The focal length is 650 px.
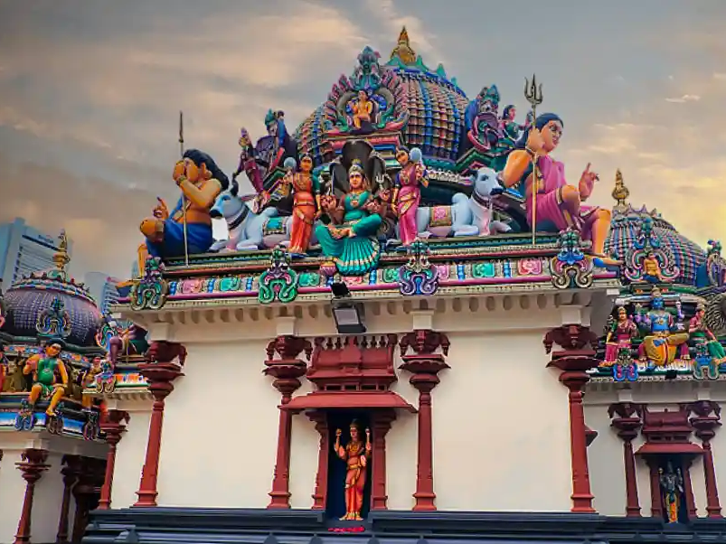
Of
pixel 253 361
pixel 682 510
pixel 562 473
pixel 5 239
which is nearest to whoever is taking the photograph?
pixel 562 473

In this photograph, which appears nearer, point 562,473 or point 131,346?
point 562,473

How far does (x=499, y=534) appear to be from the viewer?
1047 cm

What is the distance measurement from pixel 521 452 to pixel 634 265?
41.0 feet

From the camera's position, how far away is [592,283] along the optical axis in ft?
35.9

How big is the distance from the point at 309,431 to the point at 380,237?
13.4ft

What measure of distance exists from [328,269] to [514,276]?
348cm

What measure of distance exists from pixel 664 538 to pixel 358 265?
11.2 m

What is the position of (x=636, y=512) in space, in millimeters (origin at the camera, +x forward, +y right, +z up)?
(17839, 7533, -6623)

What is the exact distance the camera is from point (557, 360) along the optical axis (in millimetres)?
11053

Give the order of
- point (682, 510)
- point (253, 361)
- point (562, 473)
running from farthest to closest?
point (682, 510), point (253, 361), point (562, 473)

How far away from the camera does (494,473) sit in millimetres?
11046

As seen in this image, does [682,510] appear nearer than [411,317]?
No

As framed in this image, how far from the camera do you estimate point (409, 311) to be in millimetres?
11874

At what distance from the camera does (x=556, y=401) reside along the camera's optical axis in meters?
11.1

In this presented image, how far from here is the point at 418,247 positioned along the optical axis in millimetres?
11929

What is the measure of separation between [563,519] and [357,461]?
3.54 m

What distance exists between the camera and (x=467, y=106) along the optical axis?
16576mm

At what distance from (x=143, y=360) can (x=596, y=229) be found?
41.7 feet

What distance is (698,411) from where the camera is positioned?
1817 centimetres

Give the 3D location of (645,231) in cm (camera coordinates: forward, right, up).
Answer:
(2195, 957, 136)

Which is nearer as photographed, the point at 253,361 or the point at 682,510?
the point at 253,361

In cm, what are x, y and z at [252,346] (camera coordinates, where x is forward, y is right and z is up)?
(1288, -219, -148)
